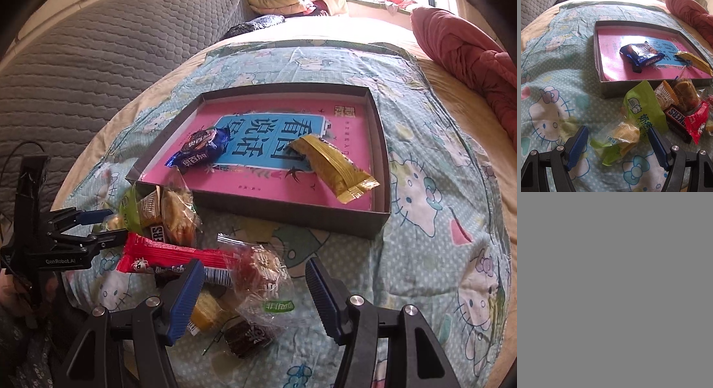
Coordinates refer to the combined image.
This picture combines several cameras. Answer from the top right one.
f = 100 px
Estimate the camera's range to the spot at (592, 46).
The spot at (592, 46) sits about 20.3 centimetres away.

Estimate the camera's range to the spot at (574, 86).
The spot at (574, 86) sits about 14.6 centimetres away.

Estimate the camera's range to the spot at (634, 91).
The spot at (634, 91) sits about 11.3 centimetres away.

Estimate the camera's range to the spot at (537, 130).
The spot at (537, 130) sits about 10.6 centimetres away.

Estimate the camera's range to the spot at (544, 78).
The spot at (544, 78) sits about 15.0 centimetres away.

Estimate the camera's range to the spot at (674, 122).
The spot at (674, 122) sits about 12.4 centimetres away.

